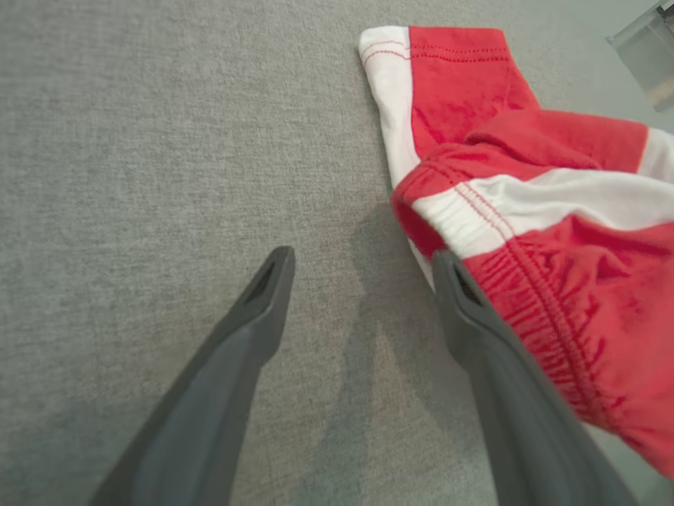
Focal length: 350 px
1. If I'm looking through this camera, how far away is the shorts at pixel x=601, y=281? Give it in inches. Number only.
3.8
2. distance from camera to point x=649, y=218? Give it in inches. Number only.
4.1
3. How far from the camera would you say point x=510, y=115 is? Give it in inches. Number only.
5.4
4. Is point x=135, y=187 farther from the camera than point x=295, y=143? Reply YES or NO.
NO
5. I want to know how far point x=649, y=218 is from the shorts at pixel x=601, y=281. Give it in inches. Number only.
1.2
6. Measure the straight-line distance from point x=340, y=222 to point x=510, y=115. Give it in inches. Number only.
3.3
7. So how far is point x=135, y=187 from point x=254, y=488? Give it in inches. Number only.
3.9
